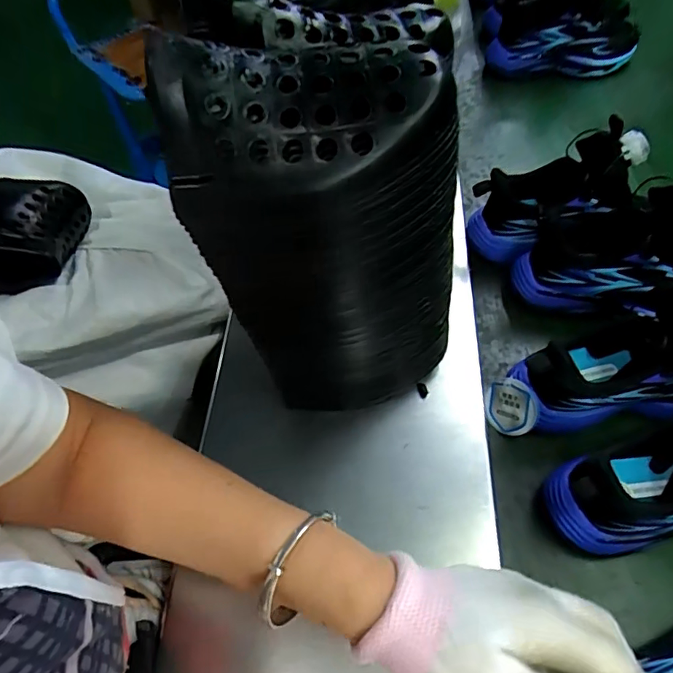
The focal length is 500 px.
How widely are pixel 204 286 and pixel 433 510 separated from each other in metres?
0.310

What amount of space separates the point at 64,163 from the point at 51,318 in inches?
13.64

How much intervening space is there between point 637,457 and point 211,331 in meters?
0.435

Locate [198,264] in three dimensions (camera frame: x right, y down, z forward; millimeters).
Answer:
(-143, -74, 516)

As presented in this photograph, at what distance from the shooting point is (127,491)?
26.5 cm

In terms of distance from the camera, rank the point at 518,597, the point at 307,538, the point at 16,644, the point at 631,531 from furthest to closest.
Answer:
the point at 631,531
the point at 307,538
the point at 518,597
the point at 16,644

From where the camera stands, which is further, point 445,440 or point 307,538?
point 445,440

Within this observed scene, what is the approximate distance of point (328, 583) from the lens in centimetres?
23.1

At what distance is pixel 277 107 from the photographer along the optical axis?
9.38 inches

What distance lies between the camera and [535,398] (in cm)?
41.1

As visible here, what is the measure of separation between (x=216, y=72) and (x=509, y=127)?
0.589m

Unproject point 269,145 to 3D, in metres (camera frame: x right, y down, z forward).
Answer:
(-0.032, -0.092, 0.239)

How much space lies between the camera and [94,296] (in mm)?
512

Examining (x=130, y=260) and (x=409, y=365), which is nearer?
(x=409, y=365)

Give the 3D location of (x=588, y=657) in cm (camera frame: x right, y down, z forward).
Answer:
(11.2, 14.3, 22.2)

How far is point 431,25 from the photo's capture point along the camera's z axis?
31.4cm

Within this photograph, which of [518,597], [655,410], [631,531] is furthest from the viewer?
[655,410]

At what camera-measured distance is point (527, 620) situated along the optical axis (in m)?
0.220

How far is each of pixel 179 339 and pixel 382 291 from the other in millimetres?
327

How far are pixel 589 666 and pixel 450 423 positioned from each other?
8.49 inches

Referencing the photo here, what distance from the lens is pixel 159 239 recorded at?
21.41 inches

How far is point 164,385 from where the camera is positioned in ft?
1.897

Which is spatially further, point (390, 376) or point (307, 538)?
point (390, 376)
